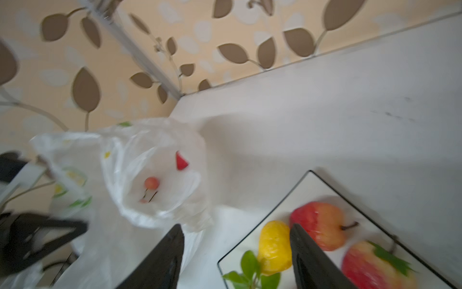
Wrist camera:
In photo terms, if a rope tied to the plate at <311, 189> is pulled leftwards, does the plate at <311, 189> move away from the centre or toward the centre? Toward the centre.
To drop the orange-red fruit at <371, 273> out of the shot soonest, which way should the camera pan, left or right? Left.
